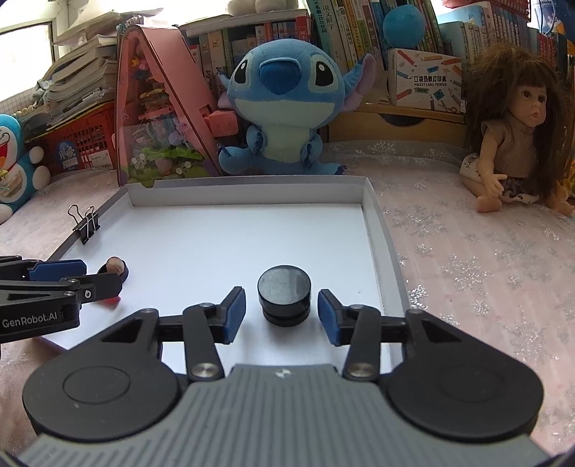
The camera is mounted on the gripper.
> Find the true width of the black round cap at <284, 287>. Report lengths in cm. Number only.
3.1
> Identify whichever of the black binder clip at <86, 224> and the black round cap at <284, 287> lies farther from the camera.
black binder clip
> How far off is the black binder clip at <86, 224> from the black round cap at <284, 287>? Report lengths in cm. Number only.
23.3
